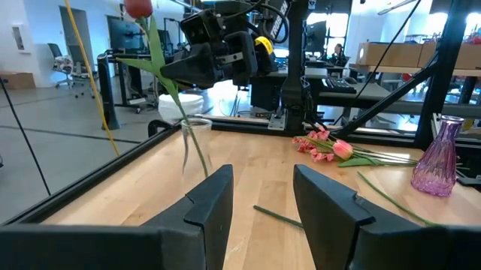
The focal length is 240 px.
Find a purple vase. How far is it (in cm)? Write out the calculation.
Location: (433, 180)
Edges: (429, 192), (452, 116)
Span in the image = √((452 − 429)² + (192 − 116)²) = 79 px
Real span ≈ 15.0 cm
Depth = focal length × real span ÷ span in the image = 240 × 15.0 ÷ 79 = 45.6 cm
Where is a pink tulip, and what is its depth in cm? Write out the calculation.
Location: (343, 150)
Edges: (334, 144), (351, 155)
Span in the image = √((351 − 334)² + (155 − 144)²) = 20 px
Real span ≈ 4.7 cm
Depth = focal length × real span ÷ span in the image = 240 × 4.7 ÷ 20 = 56.4 cm
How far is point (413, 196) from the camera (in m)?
0.460
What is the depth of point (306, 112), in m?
0.751
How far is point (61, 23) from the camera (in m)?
5.564
